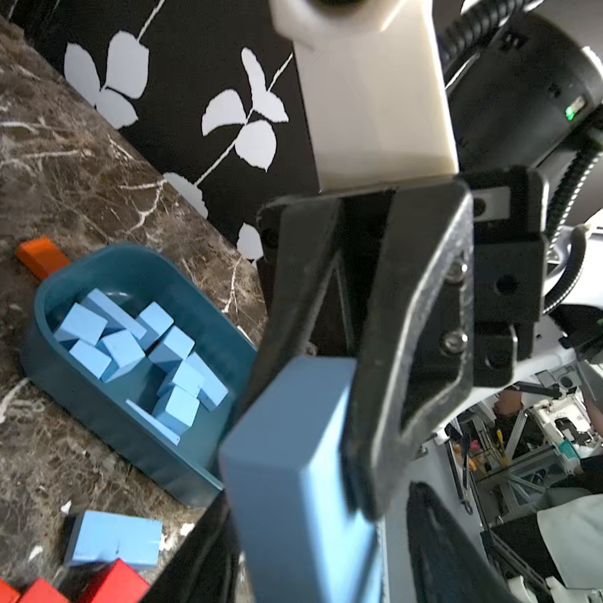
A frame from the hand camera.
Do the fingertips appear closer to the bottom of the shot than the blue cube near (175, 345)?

yes

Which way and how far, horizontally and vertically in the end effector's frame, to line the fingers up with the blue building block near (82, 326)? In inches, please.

8.0 to the left; 2.6 down

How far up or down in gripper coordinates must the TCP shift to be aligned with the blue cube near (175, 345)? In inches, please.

4.6 down

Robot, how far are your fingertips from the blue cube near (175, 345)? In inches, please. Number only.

12.3

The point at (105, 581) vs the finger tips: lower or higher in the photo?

lower

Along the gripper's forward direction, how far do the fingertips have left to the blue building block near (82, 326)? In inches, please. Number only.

7.7

